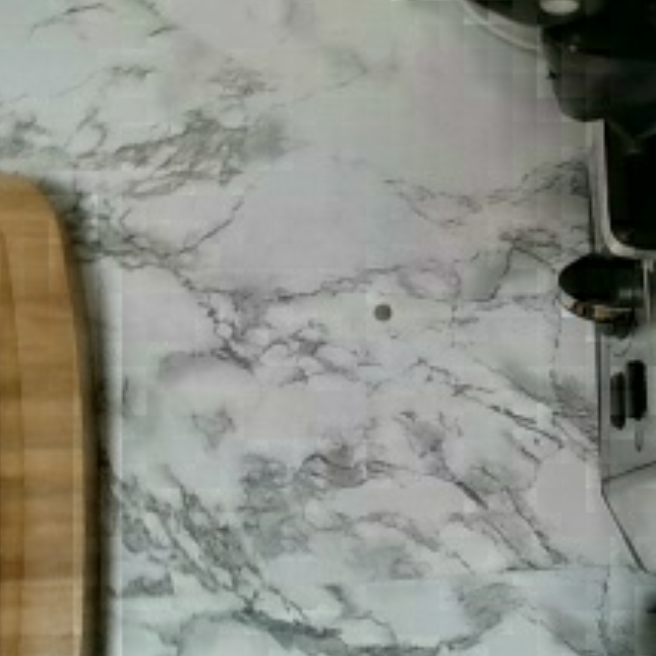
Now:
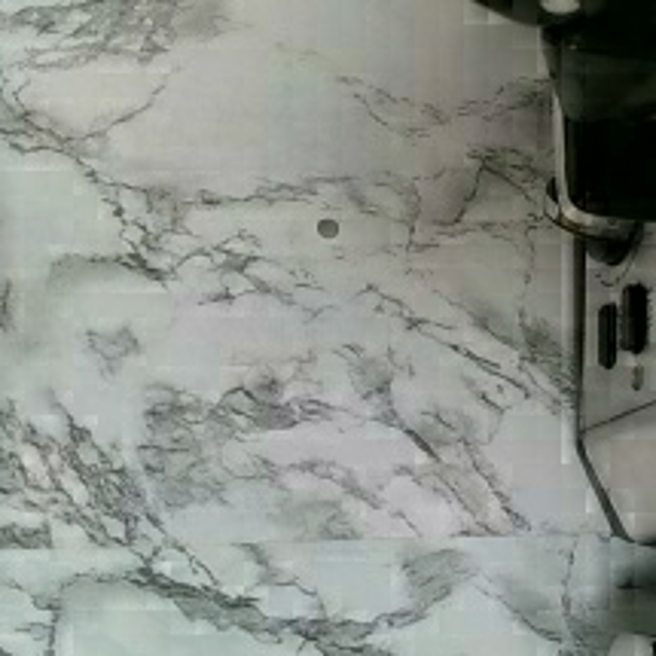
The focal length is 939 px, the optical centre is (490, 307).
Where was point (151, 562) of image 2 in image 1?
[252, 603]
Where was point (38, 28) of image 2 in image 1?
[134, 163]
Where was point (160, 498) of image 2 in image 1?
[257, 550]
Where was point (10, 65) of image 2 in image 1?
[115, 196]
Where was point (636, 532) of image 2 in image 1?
[651, 568]
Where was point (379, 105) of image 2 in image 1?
[421, 201]
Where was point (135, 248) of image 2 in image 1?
[226, 342]
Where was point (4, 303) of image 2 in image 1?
[124, 396]
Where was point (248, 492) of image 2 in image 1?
[328, 542]
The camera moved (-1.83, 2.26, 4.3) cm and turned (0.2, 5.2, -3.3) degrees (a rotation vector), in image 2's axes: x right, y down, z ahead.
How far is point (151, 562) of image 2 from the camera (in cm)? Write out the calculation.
In image 1: (252, 603)
Lens distortion: small
With the camera's turn undone = (252, 603) rotated by (-0.2, -5.2, 3.3) degrees = (141, 598)
Parallax in y = 598 - 562 = 36 px
Pixels from centre = 598 - 307 = 291 px
Depth = (focal length * move down - pixels from centre * move ahead) / parallax = (939 * 2.26 - 291 * 4.3) / 36 = (2122.14 - 1251.3) / 36 = 870.84 / 36 = 24.2 cm
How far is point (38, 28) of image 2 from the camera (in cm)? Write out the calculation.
In image 1: (134, 163)
Lens distortion: small
With the camera's turn undone = (134, 163) rotated by (-0.2, -5.2, 3.3) degrees = (42, 137)
Parallax in y = 137 - 28 = 109 px
Pixels from centre = 137 - 307 = -170 px
Depth = (focal length * move down - pixels from centre * move ahead) / parallax = (939 * 2.26 - (-170) * 4.3) / 109 = (2122.14 - (-731)) / 109 = 2853.14 / 109 = 26.2 cm
